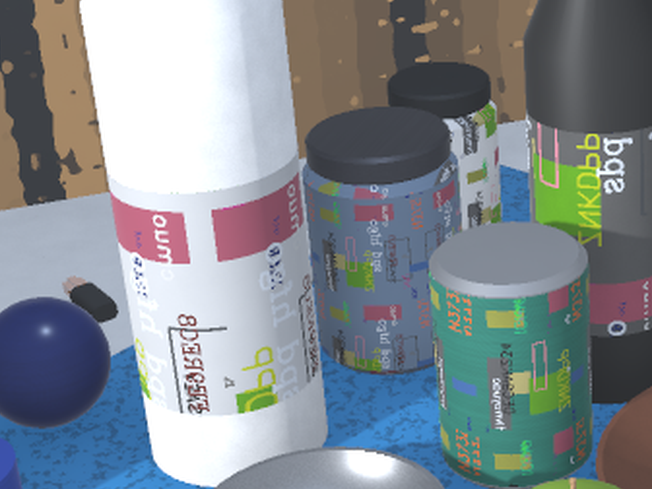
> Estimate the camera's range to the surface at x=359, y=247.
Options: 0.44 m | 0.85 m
0.85 m
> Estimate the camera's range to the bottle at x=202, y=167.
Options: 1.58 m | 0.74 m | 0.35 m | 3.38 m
0.74 m
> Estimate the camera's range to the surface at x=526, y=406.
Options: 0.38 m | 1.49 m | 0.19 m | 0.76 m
0.76 m
